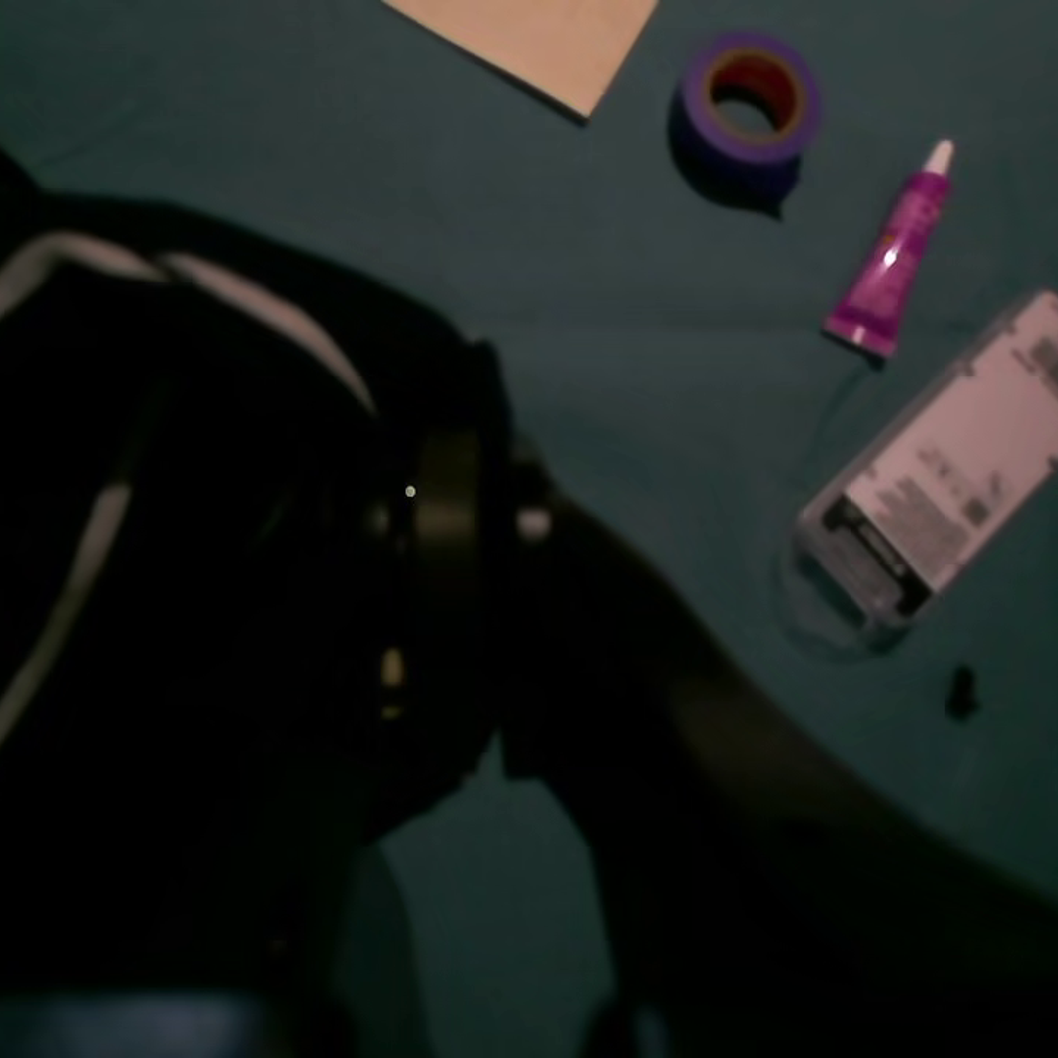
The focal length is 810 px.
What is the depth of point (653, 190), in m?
0.289
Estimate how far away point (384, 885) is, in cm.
23.0
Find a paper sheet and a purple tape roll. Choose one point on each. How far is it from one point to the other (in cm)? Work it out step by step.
Paper sheet: pixel (556, 41), depth ~ 29.3 cm
Purple tape roll: pixel (745, 68), depth ~ 29.4 cm
Difference in the image plane ~ 7.0 cm
Depth difference = 29.4 - 29.3 = 0.1 cm
Straight-line distance = sqrt(difference in the image plane**2 + depth difference**2) = sqrt(7.0**2 + 0.1**2) = 7.0 cm
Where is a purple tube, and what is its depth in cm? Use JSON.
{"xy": [863, 321], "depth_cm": 28.8}
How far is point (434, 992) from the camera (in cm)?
22.7
